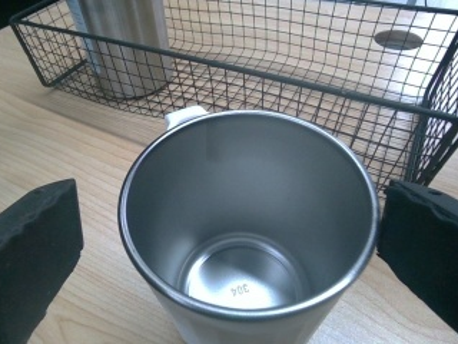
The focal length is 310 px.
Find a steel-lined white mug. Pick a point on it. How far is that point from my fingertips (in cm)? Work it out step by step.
Where the fingertips would meet: pixel (225, 189), depth ≈ 11.2 cm
Steel-lined white mug: pixel (248, 230), depth ≈ 18.9 cm
Ahead = object depth - fingertip depth = 18.9 - 11.2 = 7.7 cm
Right of the fingertips ≈ 2.0 cm
Down from the fingertips ≈ 2.9 cm
Straight-line distance = sqrt(ahead^2 + right^2 + down^2) = sqrt(7.7^2 + 2.0^2 + 2.9^2) = 8.5 cm
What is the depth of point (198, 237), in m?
0.182
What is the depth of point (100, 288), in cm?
19.5
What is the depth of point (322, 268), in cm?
14.8
